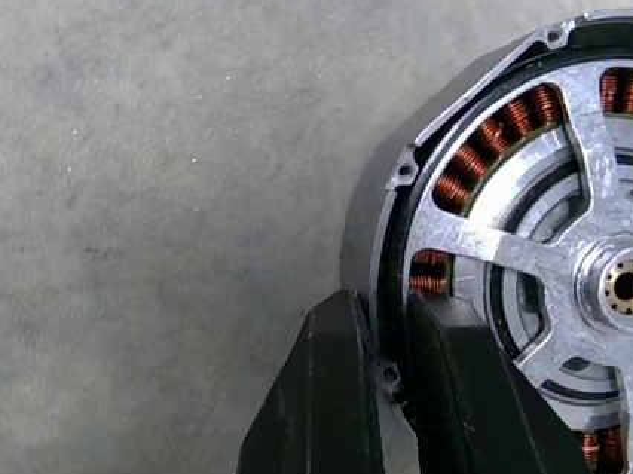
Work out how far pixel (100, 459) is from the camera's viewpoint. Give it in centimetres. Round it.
10

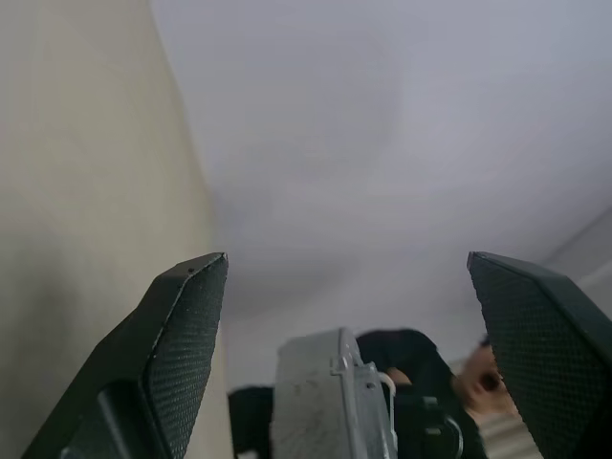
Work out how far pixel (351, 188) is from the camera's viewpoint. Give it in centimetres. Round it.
83

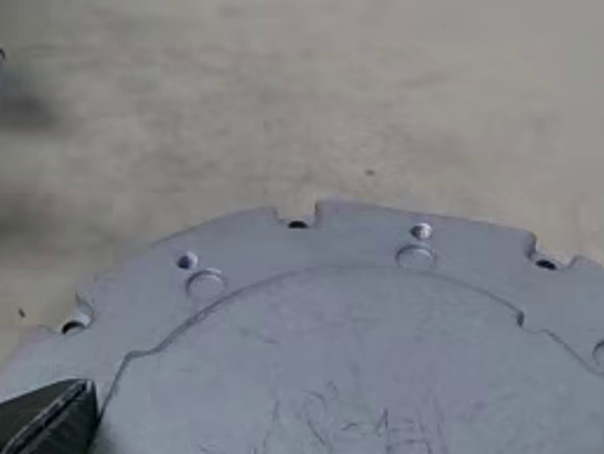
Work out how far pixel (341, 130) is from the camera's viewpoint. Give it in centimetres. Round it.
19

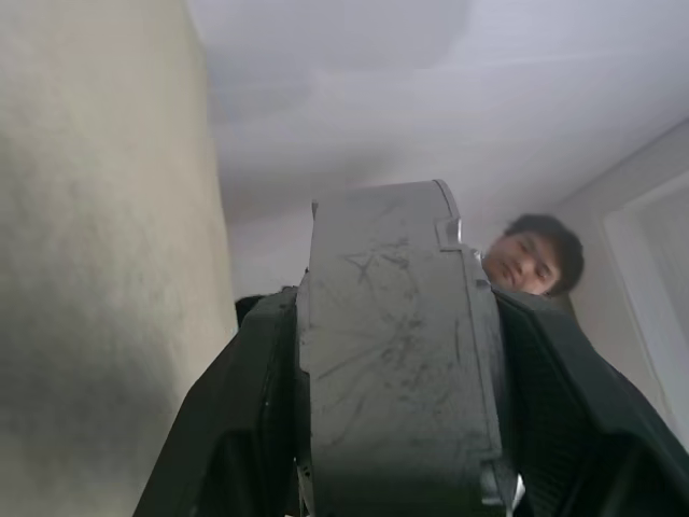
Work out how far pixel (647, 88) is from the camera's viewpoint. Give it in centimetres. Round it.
93

